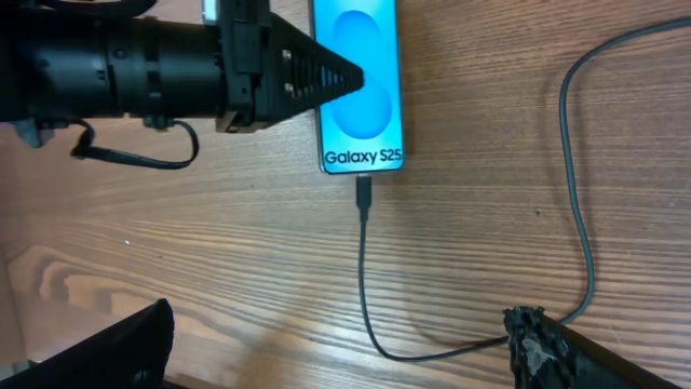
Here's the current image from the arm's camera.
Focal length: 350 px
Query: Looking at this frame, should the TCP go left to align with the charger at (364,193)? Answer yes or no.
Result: no
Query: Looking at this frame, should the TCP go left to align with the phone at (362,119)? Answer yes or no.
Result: no
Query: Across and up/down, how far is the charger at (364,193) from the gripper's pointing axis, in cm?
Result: right by 1.8cm and down by 5.7cm
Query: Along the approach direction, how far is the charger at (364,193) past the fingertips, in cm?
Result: 20.8cm
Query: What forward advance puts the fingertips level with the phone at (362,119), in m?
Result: 0.191m
